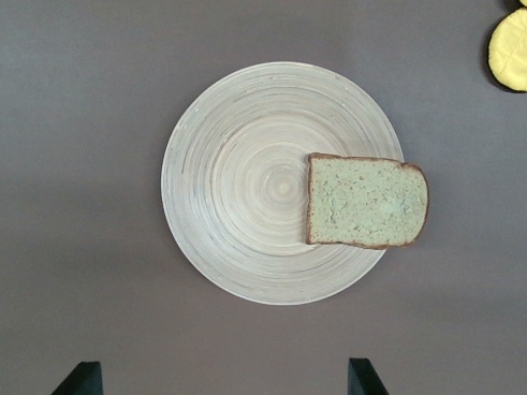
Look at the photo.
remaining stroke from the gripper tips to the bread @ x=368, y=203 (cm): 34.0
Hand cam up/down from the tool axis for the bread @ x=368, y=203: up
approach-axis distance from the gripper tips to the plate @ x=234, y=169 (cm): 38.0
